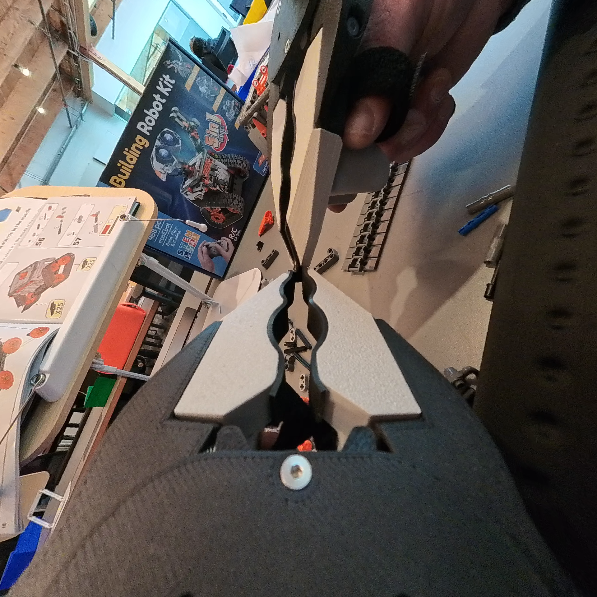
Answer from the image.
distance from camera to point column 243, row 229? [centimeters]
49.7 centimeters

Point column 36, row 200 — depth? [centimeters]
34.2 centimeters

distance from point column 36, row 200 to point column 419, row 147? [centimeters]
47.3 centimeters

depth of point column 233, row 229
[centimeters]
48.1 centimeters

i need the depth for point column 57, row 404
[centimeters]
22.7 centimeters

